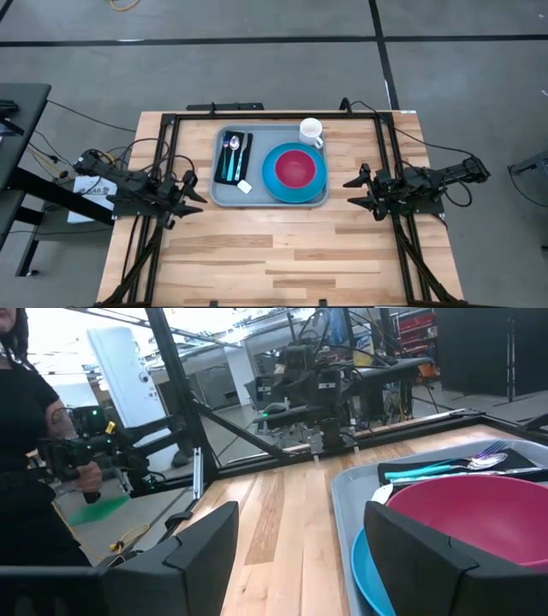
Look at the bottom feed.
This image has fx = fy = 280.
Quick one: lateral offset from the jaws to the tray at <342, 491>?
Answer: Right: 116 millimeters.
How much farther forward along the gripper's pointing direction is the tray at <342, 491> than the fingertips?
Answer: 382 millimeters.
